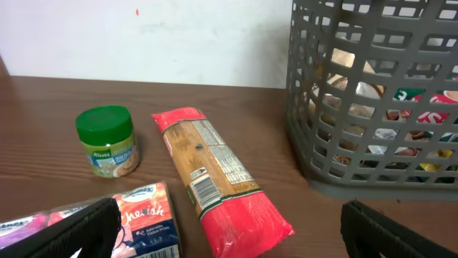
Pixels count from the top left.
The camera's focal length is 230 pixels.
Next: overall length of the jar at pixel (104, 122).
9.7 centimetres
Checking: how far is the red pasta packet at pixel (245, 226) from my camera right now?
23.9 centimetres
